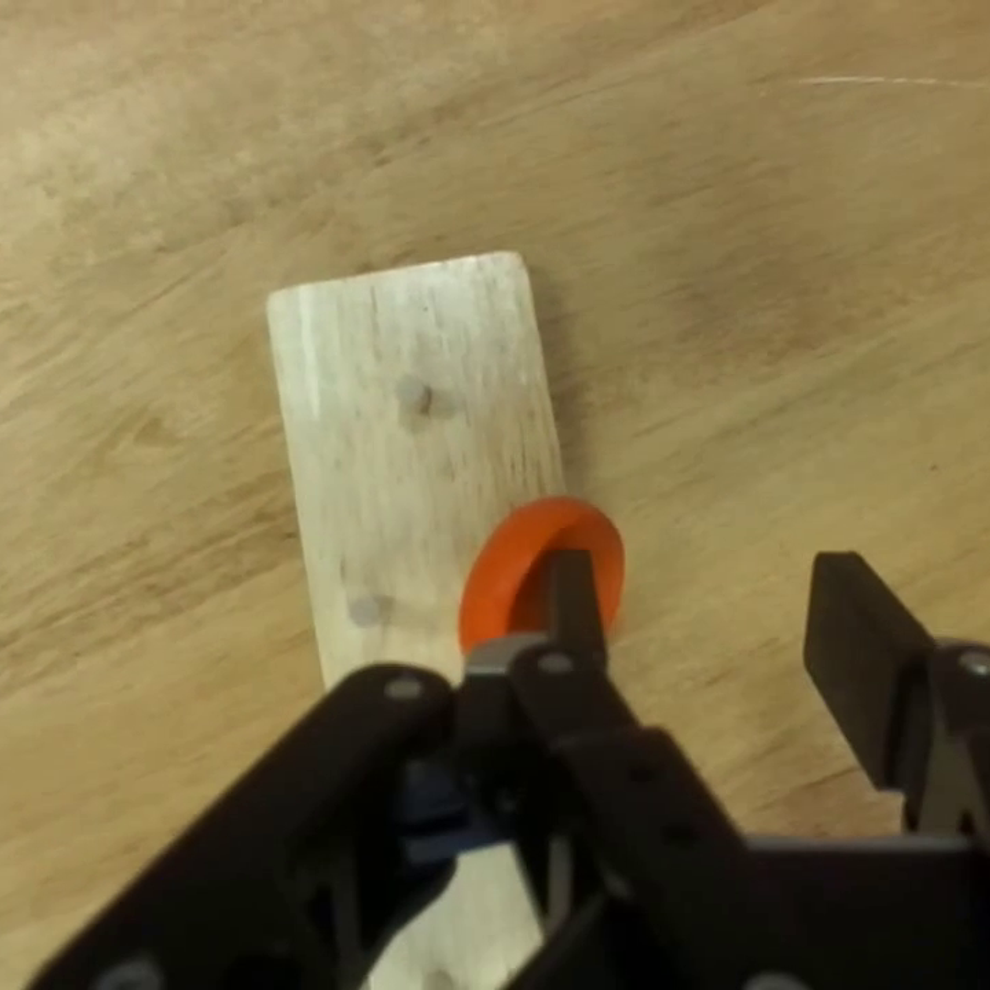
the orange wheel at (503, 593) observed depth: 18.0 centimetres
